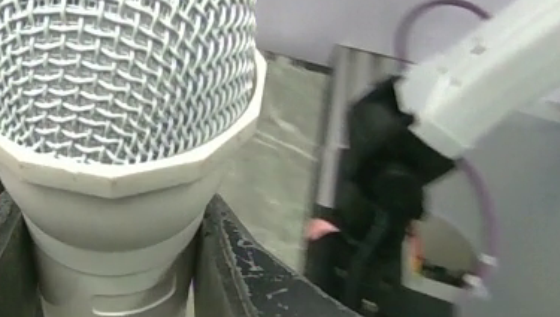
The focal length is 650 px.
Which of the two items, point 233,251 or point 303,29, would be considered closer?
point 233,251

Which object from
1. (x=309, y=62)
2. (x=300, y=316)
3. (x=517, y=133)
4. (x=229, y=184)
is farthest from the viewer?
(x=309, y=62)

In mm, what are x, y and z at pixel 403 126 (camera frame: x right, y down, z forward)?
(88, -24, 500)

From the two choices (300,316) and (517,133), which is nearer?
(300,316)

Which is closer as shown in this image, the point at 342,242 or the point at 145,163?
the point at 145,163

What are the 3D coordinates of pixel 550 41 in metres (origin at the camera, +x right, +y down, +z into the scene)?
(0.169, -0.076, 0.450)

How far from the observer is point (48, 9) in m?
0.08

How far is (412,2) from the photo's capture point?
782 mm

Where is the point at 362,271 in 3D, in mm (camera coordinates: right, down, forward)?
(67, 96, 580)

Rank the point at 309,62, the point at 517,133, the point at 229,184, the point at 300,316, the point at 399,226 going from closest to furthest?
the point at 300,316 → the point at 399,226 → the point at 229,184 → the point at 517,133 → the point at 309,62

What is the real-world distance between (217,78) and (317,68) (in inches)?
28.18

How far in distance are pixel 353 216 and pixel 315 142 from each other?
13.7cm

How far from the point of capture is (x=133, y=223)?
0.10 m

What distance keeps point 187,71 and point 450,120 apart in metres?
0.43

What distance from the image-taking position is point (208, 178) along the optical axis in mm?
100

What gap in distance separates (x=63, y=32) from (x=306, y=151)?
23.97 inches

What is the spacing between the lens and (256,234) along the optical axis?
23.29 inches

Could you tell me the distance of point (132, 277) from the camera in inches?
4.47

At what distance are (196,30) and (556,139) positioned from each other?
0.78 meters

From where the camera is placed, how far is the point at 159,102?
86 mm

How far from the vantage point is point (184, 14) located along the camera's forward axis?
0.08m

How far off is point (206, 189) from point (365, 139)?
0.42 meters

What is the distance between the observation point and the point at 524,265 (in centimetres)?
64.5
